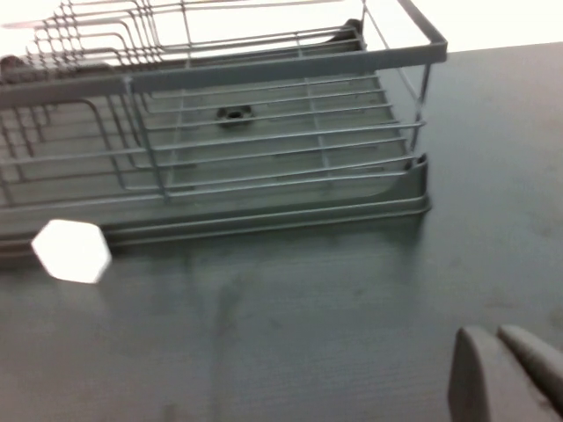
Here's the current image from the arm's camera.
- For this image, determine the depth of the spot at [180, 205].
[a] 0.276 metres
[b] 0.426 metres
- b
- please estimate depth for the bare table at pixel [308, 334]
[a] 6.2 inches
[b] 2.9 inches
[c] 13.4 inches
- c
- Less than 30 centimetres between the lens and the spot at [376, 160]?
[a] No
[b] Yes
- a
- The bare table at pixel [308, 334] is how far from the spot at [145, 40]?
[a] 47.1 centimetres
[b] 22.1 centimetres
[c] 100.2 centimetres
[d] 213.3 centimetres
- a
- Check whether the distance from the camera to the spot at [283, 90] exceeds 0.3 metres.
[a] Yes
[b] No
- a
